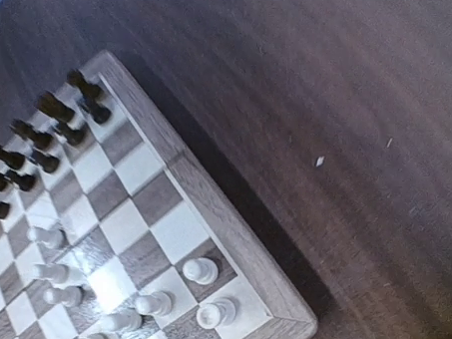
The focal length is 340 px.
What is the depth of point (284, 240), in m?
0.22
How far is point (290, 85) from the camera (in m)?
0.24
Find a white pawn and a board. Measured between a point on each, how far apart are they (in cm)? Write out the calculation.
White pawn: pixel (201, 270), depth ~ 19.5 cm
Board: pixel (137, 205), depth ~ 23.3 cm
Difference in the image plane ~ 5.7 cm
Depth difference = 23.3 - 19.5 = 3.8 cm
Total distance = sqrt(difference in the image plane**2 + depth difference**2) = sqrt(5.7**2 + 3.8**2) = 6.9 cm
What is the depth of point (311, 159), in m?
0.23
